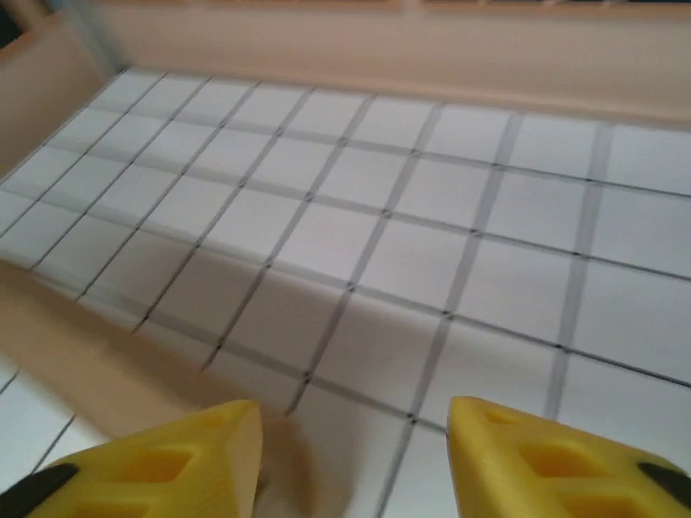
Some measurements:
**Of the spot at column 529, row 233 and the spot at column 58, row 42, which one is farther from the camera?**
The spot at column 58, row 42

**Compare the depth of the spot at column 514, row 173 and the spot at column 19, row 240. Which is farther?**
The spot at column 19, row 240

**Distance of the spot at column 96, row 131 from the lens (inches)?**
Roughly 27 inches

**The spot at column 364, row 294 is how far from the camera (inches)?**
Roughly 17 inches

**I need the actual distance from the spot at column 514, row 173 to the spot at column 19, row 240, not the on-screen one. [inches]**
Roughly 25 inches

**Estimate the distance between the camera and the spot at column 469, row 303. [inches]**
Roughly 16 inches

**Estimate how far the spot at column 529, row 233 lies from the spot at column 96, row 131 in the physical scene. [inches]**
Roughly 26 inches

